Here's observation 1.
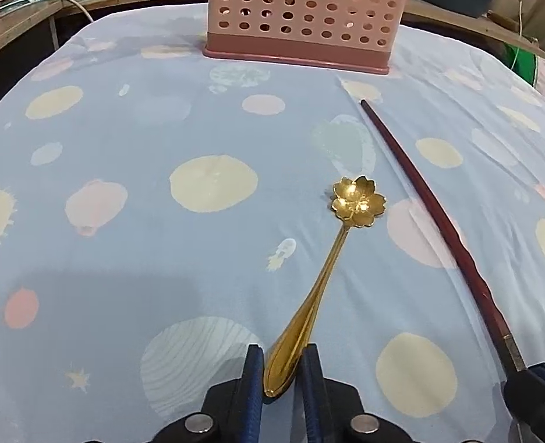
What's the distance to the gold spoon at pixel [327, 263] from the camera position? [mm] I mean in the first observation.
156 millimetres from the camera.
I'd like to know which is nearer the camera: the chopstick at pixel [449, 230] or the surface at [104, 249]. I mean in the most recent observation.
It looks like the surface at [104, 249] is nearer.
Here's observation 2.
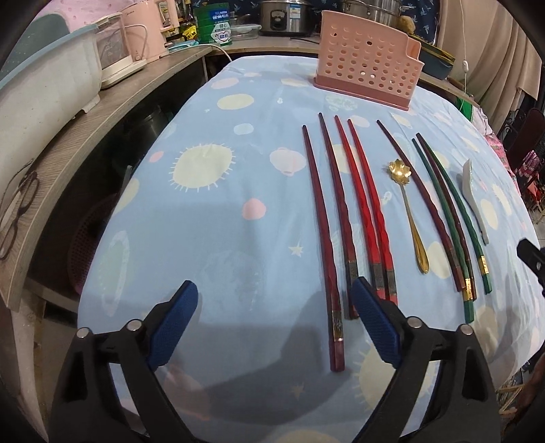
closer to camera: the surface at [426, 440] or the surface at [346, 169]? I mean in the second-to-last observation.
That would be the surface at [426, 440].
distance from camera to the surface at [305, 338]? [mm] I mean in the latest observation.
111 millimetres from the camera.
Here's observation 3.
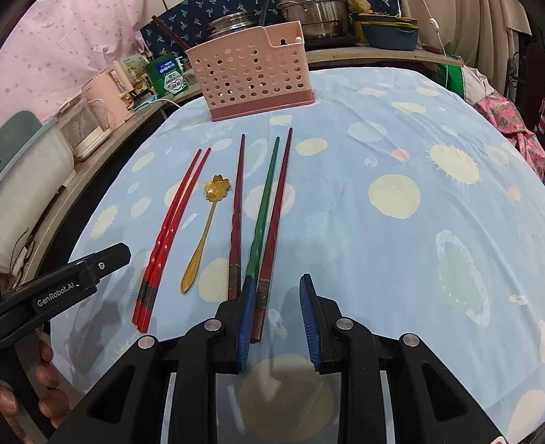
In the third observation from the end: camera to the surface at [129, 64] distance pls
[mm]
Somewhere near 291 millimetres.
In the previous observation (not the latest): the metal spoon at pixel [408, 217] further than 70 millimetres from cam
yes
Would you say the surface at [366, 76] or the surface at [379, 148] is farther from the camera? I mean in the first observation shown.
The surface at [366, 76] is deeper.
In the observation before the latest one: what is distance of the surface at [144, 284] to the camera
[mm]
About 127 millimetres.
